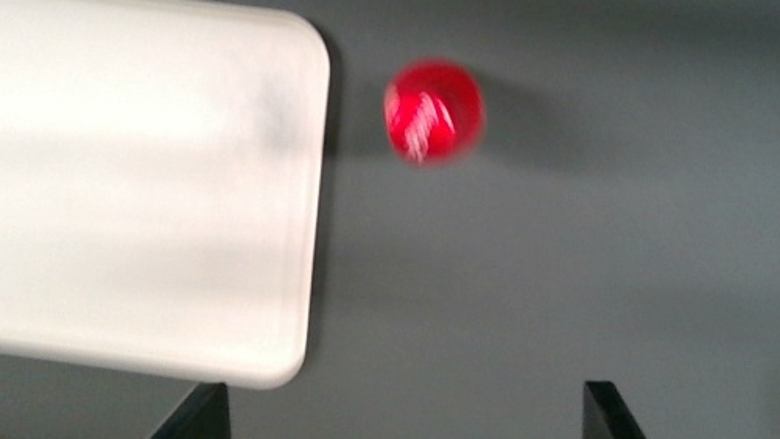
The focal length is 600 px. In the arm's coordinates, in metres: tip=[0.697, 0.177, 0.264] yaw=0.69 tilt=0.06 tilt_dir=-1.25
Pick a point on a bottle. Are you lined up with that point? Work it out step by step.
Bottle: pixel (433, 111)
Where the gripper would land: (431, 195)
Gap right in the picture ≈ 0.005 m
Gap up in the picture ≈ 0.063 m
Picture right, in the arm's axes = (cos(yaw), sin(yaw)) = (cos(0.69), sin(0.69)) = (0.771, 0.637)
Picture up, in the arm's axes = (-sin(yaw), cos(yaw)) = (-0.637, 0.771)
Move = gap right * picture right + gap up * picture up = 0.005 * (0.771, 0.637) + 0.063 * (-0.637, 0.771) = (-0.036, 0.052) m
New position = tip + move = (0.697, 0.177) + (-0.036, 0.052) = (0.661, 0.229) m
Distance to move = sqrt((-0.036)^2 + 0.052^2) = 0.063 m
Lined up (within 0.02 m)? 0.063 >= 0.02, so no
